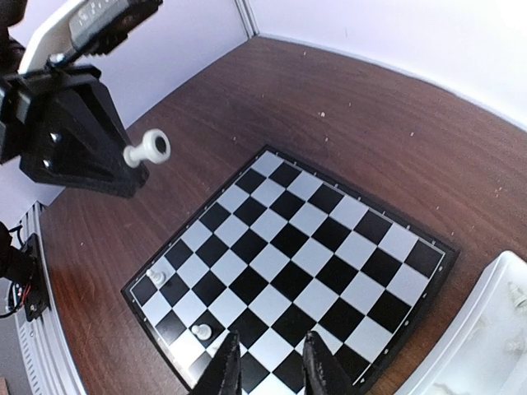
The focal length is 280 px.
Q: Forward distance along the approach axis, fingertips to the white pawn at <156, 276>?
A: About 17 cm
Q: To get my fingers lined up with the white pawn at <156, 276>, which way and how far do I move sideways?
A: 13 cm to the left
